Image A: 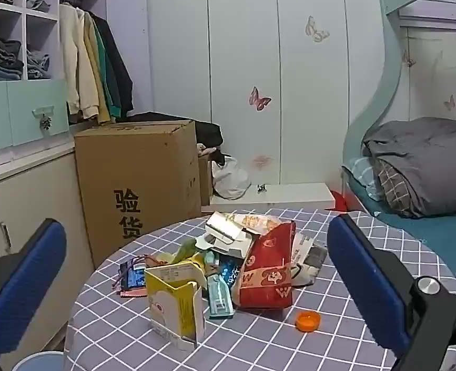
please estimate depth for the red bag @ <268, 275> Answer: 39.8 centimeters
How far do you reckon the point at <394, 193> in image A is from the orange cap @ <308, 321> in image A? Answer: 102.6 centimeters
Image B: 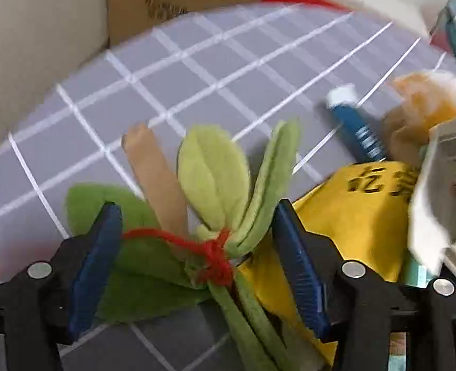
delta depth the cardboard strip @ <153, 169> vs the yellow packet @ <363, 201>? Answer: 2.8 centimeters
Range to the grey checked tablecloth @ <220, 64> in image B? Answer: 19.1 centimeters
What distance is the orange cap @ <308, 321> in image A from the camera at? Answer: 36.4 centimeters
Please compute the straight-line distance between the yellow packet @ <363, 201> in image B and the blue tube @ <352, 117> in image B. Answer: 7.3 centimeters
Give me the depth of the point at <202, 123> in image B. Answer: 16.6 centimeters
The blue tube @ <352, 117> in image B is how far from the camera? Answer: 17.3 centimeters
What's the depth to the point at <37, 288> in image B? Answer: 6.9 centimeters
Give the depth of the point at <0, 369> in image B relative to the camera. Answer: 8.9 centimeters
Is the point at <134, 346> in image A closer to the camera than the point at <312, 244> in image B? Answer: nope
